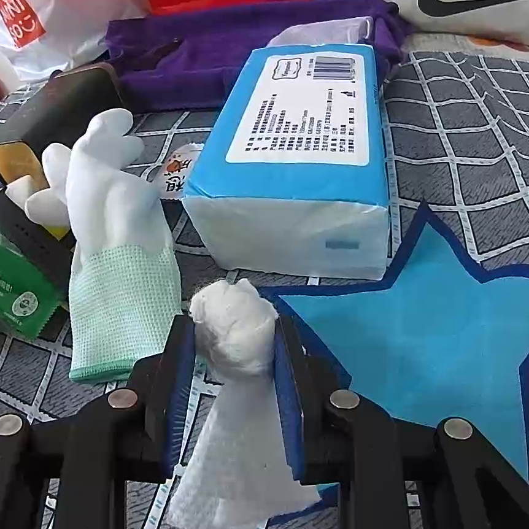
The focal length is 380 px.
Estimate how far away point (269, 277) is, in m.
0.191
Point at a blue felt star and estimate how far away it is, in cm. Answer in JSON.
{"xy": [445, 338], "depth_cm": 14.3}
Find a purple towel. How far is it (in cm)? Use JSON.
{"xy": [183, 61], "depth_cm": 39.2}
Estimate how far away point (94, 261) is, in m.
0.170
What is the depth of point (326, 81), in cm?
19.9
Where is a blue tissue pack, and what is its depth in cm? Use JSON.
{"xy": [285, 188], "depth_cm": 15.2}
